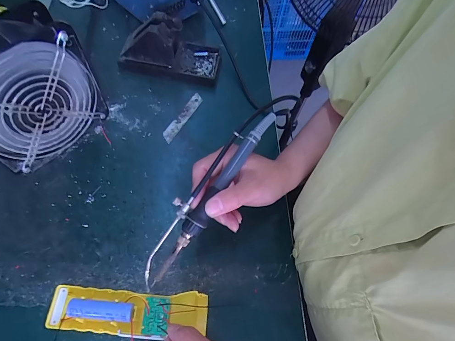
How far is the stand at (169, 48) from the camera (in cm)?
42.7
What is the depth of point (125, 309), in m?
0.268
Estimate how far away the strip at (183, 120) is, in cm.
41.2
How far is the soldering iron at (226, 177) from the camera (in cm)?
26.6
